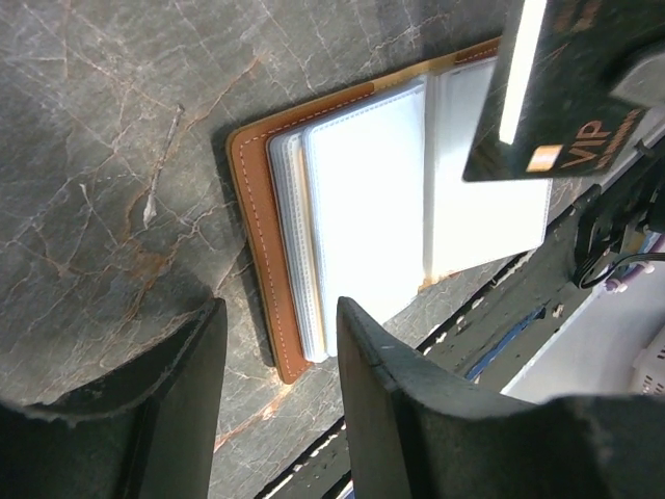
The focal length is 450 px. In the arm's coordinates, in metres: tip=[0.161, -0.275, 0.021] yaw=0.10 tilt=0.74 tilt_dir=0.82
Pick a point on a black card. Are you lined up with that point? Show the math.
Black card: at (565, 94)
Going straight down, the gripper lands at: (266, 297)
Error right in the picture: about 0.083 m
Error up in the picture: about 0.066 m
Picture right, in the arm's axes = (cos(yaw), sin(yaw)) = (cos(0.10), sin(0.10)) = (0.995, 0.100)
Picture up, in the arm's axes = (-sin(yaw), cos(yaw)) = (-0.100, 0.995)
Move = error right * picture right + error up * picture up = 0.083 * (0.995, 0.100) + 0.066 * (-0.100, 0.995) = (0.076, 0.074) m
Target = tip + move = (0.161, -0.275) + (0.076, 0.074) = (0.237, -0.201) m
Length of the move = sqrt(0.076^2 + 0.074^2) = 0.106 m
Lined up (within 0.02 m)? 0.106 >= 0.02, so no
